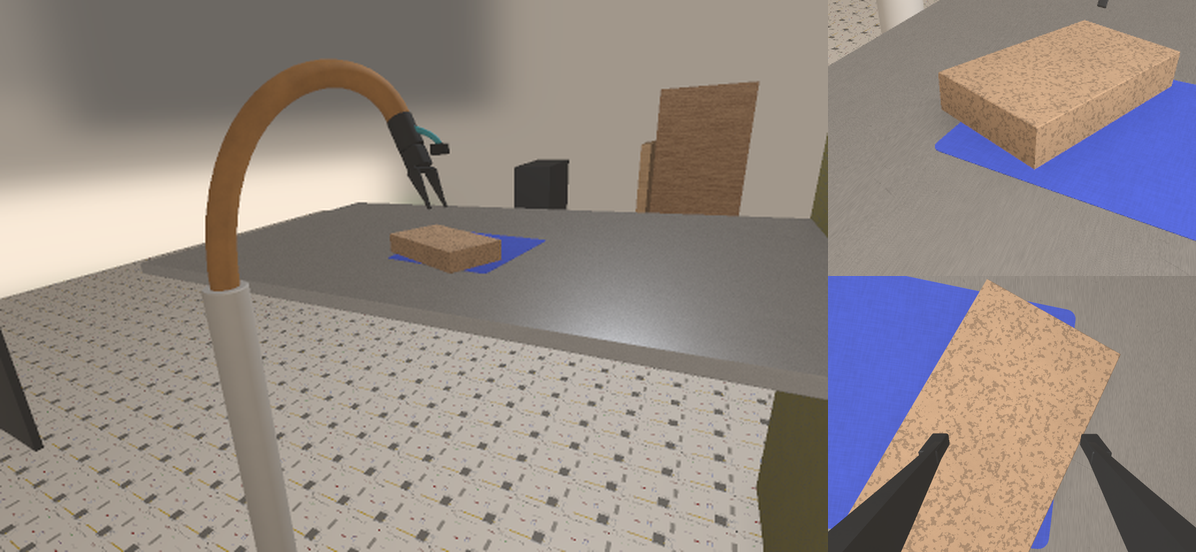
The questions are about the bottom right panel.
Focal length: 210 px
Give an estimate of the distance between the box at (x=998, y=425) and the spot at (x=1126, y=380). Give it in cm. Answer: 17.3 centimeters.
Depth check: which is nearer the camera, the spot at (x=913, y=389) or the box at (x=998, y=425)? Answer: The box at (x=998, y=425).
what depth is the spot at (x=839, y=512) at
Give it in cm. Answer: 20.8 centimeters.
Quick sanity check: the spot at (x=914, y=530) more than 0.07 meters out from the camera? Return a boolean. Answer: True
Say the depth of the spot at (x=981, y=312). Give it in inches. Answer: 7.6 inches.
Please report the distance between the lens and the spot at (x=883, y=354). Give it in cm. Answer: 22.6 centimeters.
